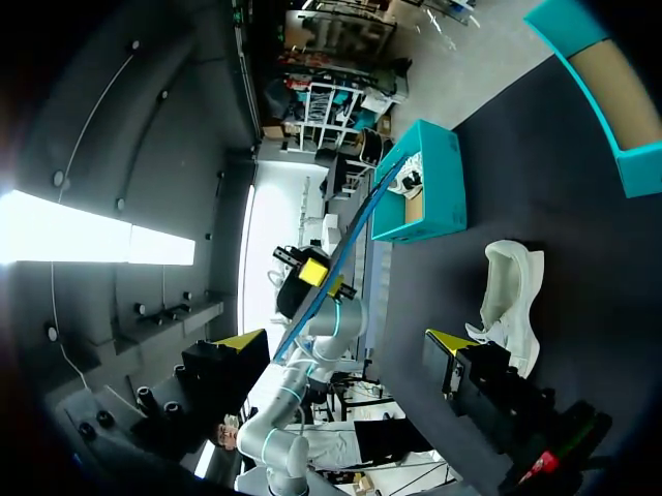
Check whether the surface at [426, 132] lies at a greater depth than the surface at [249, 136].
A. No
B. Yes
A. No
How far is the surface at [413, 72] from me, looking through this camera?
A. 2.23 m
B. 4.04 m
A. 2.23 m
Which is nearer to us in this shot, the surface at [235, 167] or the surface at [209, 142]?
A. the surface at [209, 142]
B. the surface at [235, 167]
A. the surface at [209, 142]
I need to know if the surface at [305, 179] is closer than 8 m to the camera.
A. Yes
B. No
A. Yes
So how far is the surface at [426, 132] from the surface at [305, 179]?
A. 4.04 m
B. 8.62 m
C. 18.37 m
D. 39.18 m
A. 4.04 m
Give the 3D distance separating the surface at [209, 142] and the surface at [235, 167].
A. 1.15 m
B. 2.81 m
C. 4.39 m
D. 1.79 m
A. 1.15 m
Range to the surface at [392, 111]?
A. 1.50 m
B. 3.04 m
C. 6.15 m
B. 3.04 m
